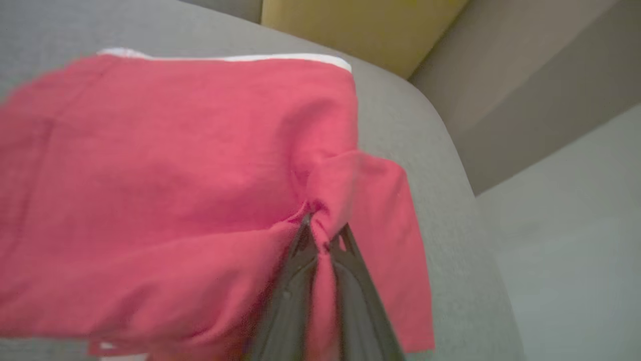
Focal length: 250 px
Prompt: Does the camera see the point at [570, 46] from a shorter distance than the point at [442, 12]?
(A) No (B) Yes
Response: B

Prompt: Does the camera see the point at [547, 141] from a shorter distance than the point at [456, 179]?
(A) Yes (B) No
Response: B

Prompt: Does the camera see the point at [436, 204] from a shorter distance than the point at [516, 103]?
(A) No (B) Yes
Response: B

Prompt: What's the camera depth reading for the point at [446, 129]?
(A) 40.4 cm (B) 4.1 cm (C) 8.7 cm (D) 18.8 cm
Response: A

